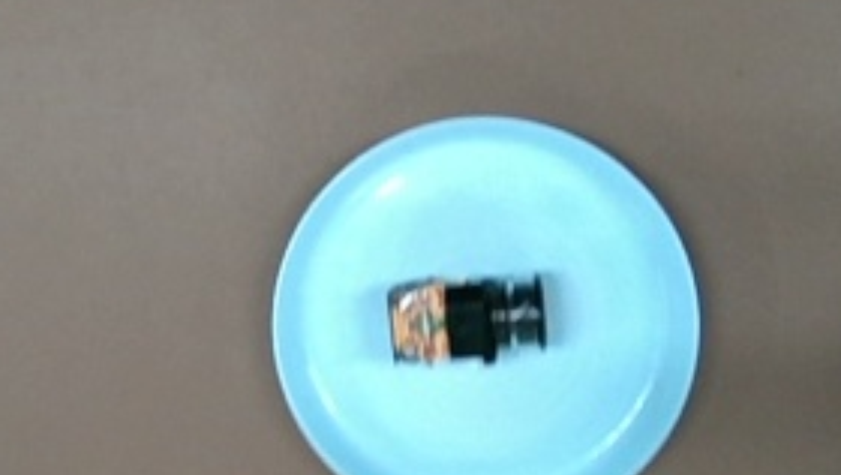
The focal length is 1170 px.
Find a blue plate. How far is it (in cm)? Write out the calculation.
Location: (479, 449)
Edges: (274, 326), (698, 326)
Size in the image = 698 - 274 = 424 px
Physical size ≈ 18.5 cm
Distance from the camera = focal length * physical size / size in the image = 1170 * 18.5 / 424 = 51.0 cm
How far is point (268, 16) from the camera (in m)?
0.532
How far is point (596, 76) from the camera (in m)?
0.506
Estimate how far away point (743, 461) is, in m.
0.517
